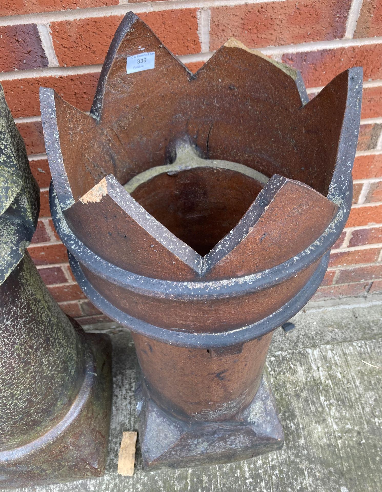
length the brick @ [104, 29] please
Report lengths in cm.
22.4

